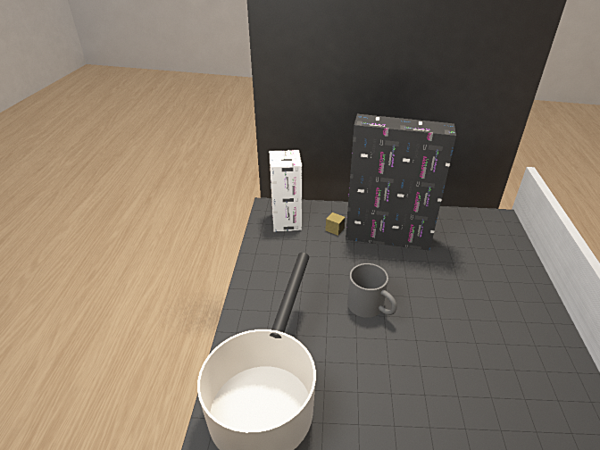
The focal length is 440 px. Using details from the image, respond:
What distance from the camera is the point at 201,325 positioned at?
6.060 ft

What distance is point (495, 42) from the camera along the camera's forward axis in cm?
102.7

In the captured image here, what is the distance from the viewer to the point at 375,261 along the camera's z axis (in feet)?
3.247

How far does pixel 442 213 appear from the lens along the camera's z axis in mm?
1134

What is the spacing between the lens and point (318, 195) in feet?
4.378

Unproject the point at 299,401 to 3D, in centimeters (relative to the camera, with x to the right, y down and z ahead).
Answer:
(0.0, 28.5, 71.7)

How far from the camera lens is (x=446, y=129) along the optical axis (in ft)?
2.810

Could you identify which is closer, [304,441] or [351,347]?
[304,441]

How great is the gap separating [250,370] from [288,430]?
17.2 cm

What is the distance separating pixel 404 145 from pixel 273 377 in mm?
502

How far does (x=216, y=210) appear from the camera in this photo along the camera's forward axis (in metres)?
2.494

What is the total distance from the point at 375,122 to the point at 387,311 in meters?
0.373

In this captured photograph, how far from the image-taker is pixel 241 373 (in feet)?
2.497

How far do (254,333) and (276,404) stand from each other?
118 millimetres

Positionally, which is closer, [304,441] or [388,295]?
[304,441]

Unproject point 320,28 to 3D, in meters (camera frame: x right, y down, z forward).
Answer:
(0.051, -0.466, 1.048)

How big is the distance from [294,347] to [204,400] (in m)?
0.153

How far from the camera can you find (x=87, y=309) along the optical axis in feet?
6.321

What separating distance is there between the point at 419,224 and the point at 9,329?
1.711 m

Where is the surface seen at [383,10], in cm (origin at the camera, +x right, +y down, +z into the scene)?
(19.4, -49.6, 101.0)
